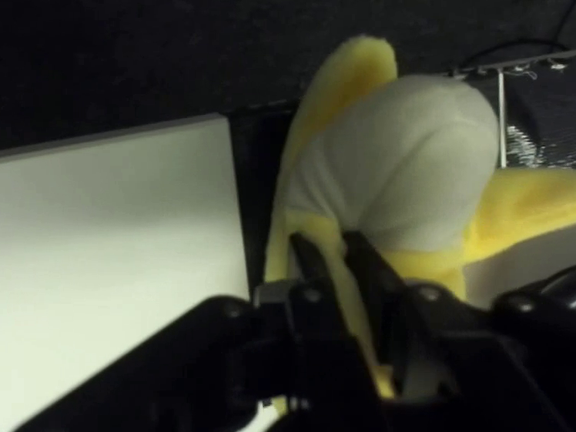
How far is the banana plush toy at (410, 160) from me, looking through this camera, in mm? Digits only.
162

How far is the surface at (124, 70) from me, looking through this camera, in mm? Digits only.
909

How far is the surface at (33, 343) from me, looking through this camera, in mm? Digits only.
184

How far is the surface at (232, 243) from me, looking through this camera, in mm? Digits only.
197

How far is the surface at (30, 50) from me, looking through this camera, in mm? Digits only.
864

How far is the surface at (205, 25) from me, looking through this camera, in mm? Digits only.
922

